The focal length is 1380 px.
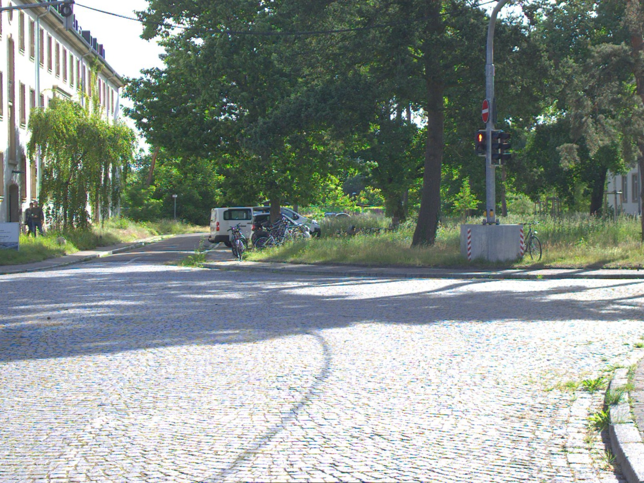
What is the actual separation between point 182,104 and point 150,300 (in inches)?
1279

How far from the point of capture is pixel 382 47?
37972 mm

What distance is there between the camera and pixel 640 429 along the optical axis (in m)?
9.46

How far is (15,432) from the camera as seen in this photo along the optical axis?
31.6 feet

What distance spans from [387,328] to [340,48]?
24.4m

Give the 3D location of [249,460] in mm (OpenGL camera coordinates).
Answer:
(-446, -1331, -8451)

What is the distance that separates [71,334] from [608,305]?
9328 mm

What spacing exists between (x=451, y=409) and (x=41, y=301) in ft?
45.8

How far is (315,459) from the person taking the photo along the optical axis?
8.56 meters

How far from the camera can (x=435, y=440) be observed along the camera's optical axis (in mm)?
9345

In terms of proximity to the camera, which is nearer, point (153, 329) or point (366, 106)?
point (153, 329)

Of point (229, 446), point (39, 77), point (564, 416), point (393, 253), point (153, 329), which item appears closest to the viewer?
point (229, 446)

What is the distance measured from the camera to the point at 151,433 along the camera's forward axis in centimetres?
937

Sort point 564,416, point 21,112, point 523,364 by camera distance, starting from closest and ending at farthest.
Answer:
point 564,416, point 523,364, point 21,112

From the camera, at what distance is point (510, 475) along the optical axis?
8235mm

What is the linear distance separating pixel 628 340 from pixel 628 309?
515 centimetres

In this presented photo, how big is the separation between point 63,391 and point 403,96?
31.5m

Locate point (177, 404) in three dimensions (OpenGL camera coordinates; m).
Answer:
(-1.14, -1.28, -10.91)

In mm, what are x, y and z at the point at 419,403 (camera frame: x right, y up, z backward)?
(783, -1296, -11119)

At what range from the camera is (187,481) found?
7.71m

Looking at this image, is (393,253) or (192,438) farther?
(393,253)

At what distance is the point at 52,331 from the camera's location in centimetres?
1765
